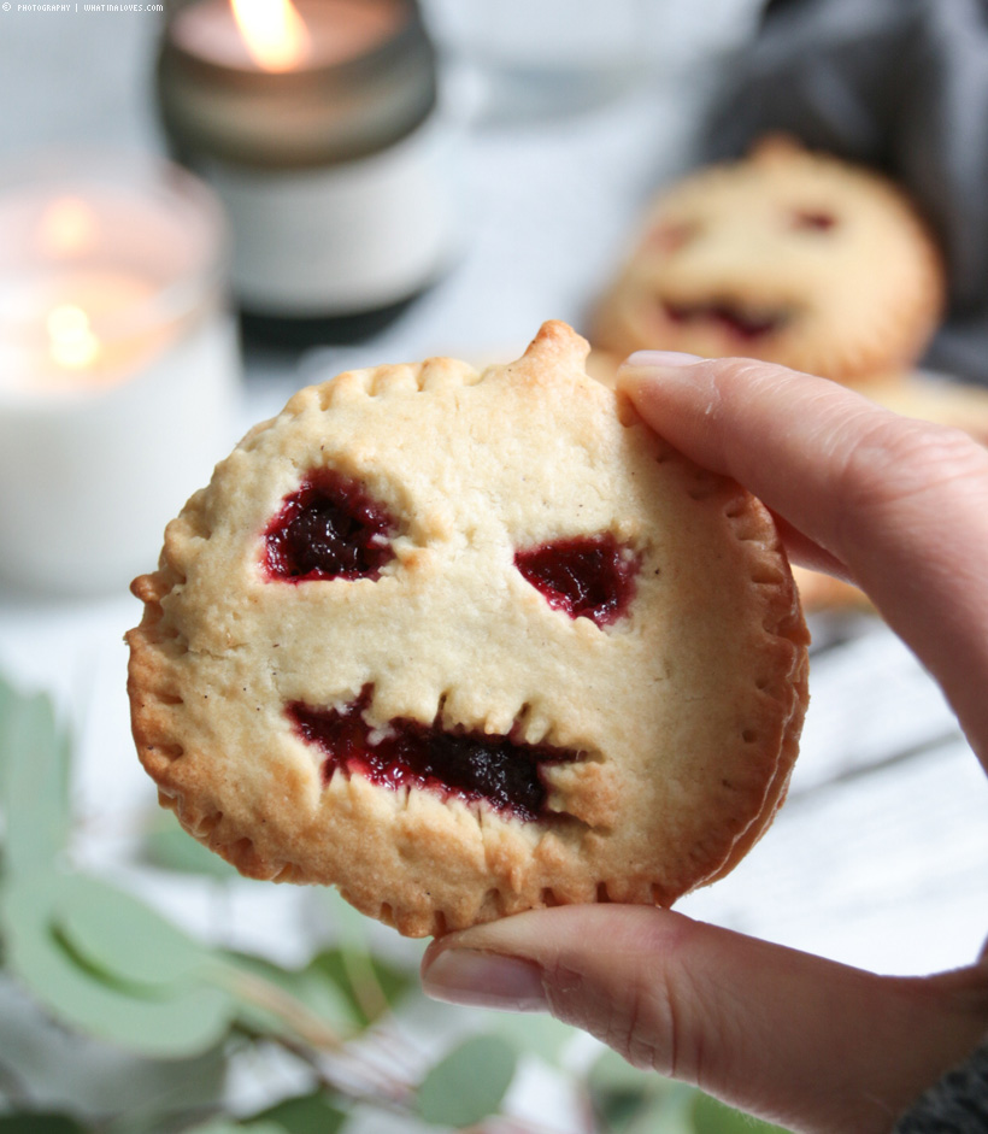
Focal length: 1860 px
Along the camera's viewing axis, the jagged jam mouth seen at column 430, row 758 is 22.1 cm out.
The triangular jam eye seen at column 328, row 532 has a depth from the camera of 22.4 cm.
The real-world distance between the triangular jam eye seen at column 328, row 532 and the jagged jam mouth seen at column 430, row 758 is approximately 3.0 cm.
From the lens, the baked pie crust seen at column 475, row 651 is about 21.9 cm away.
The spot at column 954, row 624 has a depth from the camera of 20.4 cm.
